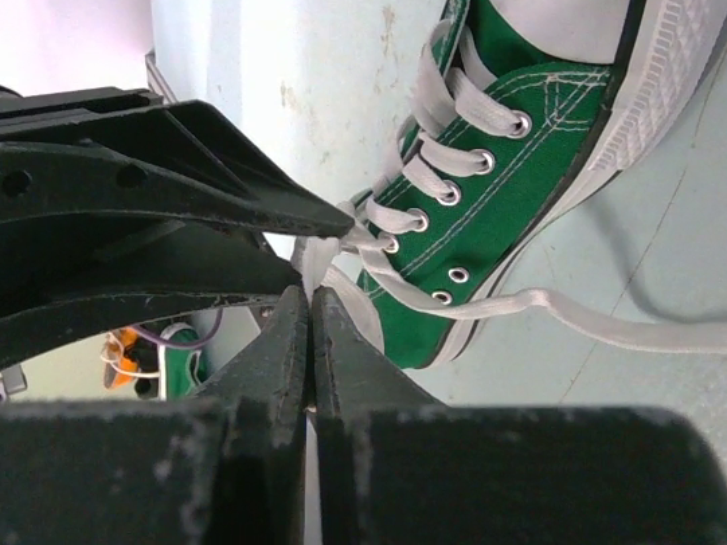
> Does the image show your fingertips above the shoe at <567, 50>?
No.
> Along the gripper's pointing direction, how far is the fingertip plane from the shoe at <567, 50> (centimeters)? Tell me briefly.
The along-axis distance from the fingertips to the shoe at <567, 50> works out to 5.7 cm.
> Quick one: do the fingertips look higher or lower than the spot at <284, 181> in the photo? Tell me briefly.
In the photo, the fingertips appear lower than the spot at <284, 181>.
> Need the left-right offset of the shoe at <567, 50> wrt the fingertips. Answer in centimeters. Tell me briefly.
Measured left/right from the fingertips, the shoe at <567, 50> sits 7.1 cm to the right.
